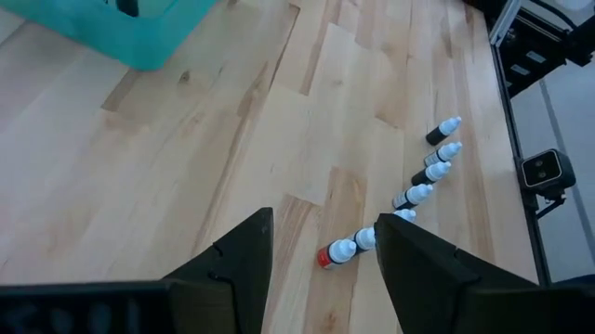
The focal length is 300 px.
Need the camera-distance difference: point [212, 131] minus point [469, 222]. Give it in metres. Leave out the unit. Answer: -0.062
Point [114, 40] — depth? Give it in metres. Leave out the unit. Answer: 0.261
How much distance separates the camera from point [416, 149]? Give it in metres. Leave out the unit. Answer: 0.372
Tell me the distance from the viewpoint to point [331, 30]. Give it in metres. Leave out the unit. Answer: 0.422
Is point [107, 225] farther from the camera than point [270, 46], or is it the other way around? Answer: point [270, 46]
